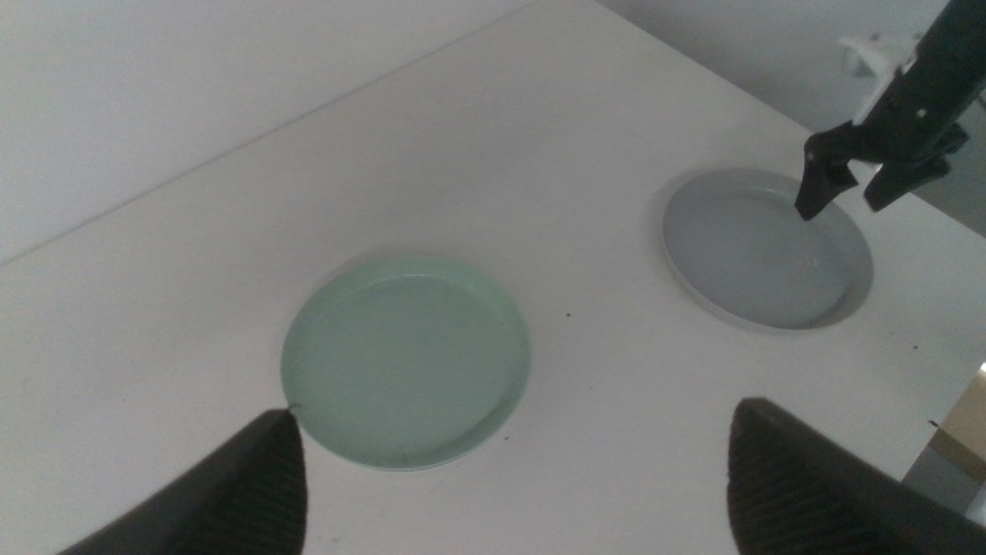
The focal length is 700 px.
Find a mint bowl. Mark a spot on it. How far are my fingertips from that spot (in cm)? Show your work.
Where the fingertips would meet: at (522, 448), depth ≈ 11.9 cm
Mint bowl: at (410, 359), depth ≈ 54.6 cm
Forward = object depth - fingertip depth = 54.6 - 11.9 = 42.7 cm
Right of the fingertips ≈ -7.4 cm
Down from the fingertips ≈ 3.3 cm
Total distance = √(forward² + right² + down²) = √(42.7² + (-7.4)² + 3.3²) = 43.5 cm
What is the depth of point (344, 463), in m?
0.495
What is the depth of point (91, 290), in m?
0.574
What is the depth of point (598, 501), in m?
0.488
